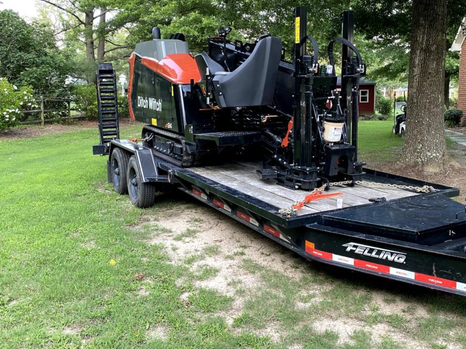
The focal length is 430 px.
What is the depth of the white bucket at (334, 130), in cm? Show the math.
Endpoints: (332, 121), (332, 142)
Actual size ≈ 20.6 cm
Apparent size = 142 − 121 = 21 px
Distance from the camera = focal length × actual size / apparent size = 430 × 20.6 / 21 = 421.8 cm
